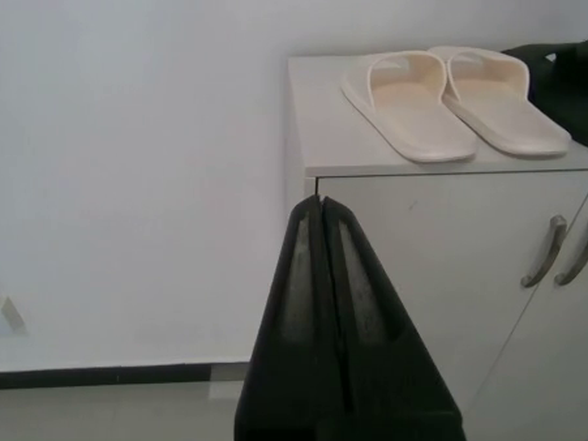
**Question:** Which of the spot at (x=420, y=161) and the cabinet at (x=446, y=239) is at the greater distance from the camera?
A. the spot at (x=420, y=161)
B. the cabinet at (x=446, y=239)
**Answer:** B

